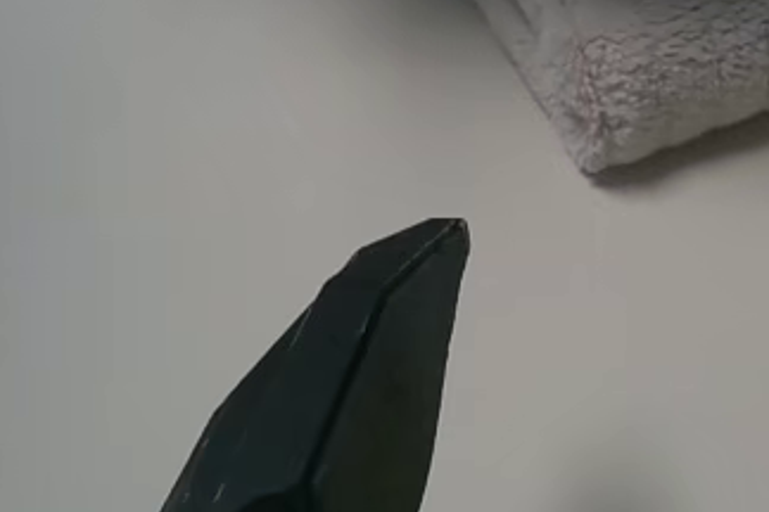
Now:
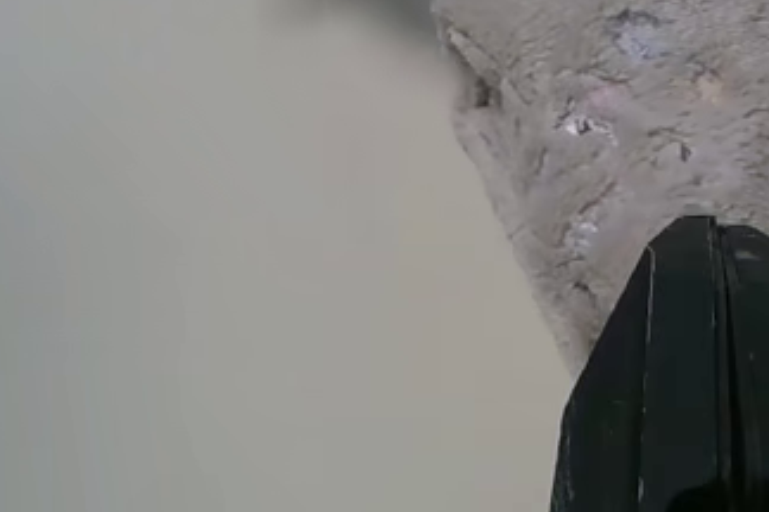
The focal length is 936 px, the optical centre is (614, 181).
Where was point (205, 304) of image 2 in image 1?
[138, 28]
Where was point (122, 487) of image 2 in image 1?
[77, 164]
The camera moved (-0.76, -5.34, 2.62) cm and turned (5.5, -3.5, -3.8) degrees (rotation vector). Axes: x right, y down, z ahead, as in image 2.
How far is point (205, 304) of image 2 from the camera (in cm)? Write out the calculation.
Match in image 1: (138, 28)
Lens distortion: small
With the camera's turn undone = (138, 28) rotated by (-5.5, 3.5, 3.8) degrees = (221, 94)
Disparity in y = 94 − 304 = -210 px
Pixels from centre = 94 − 181 = -87 px
Depth = (focal length × move down − pixels from centre × move ahead) / disparity = (936 × (-5.34) − (-87) × 2.62) / (-210) = (-4998.24 − (-227.94)) / (-210) = -4770.3 / (-210) = 22.7 cm
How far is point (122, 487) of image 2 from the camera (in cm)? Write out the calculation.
Match in image 1: (77, 164)
Lens distortion: small
With the camera's turn undone = (77, 164) rotated by (-5.5, 3.5, 3.8) degrees = (149, 220)
Disparity in y = 220 − 487 = -267 px
Pixels from centre = 220 − 181 = 39 px
Depth = (focal length × move down − pixels from centre × move ahead) / disparity = (936 × (-5.34) − 39 × 2.62) / (-267) = (-4998.24 − 102.18) / (-267) = -5100.42 / (-267) = 19.1 cm
